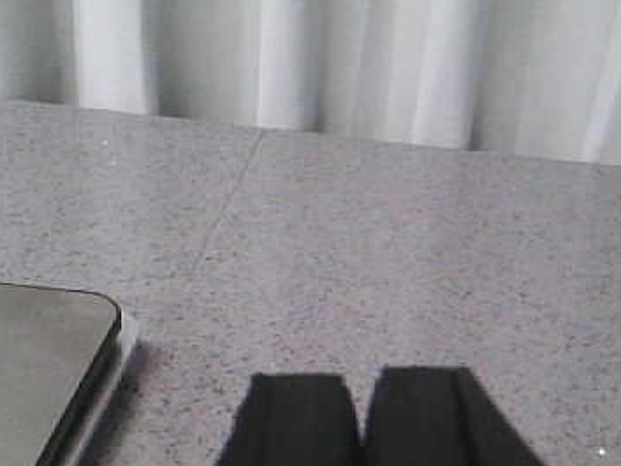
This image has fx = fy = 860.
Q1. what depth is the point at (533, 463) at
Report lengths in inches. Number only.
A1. 3

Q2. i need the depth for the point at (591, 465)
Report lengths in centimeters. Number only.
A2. 40

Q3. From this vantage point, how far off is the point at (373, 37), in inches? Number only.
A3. 27

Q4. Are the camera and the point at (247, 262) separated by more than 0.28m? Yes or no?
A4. yes

